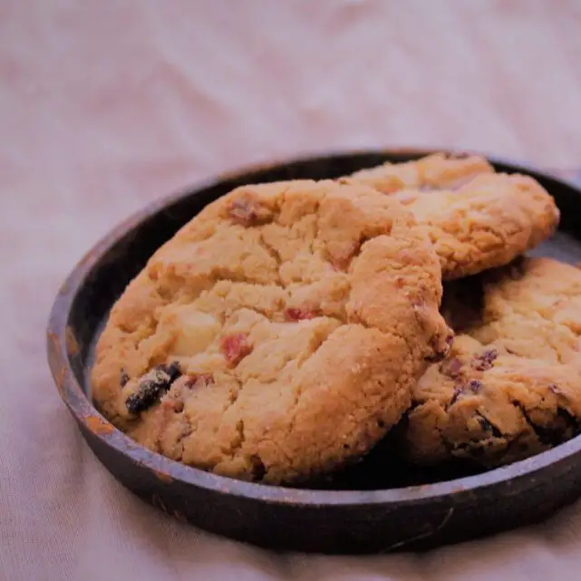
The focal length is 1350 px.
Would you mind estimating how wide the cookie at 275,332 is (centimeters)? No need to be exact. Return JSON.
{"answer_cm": 7}
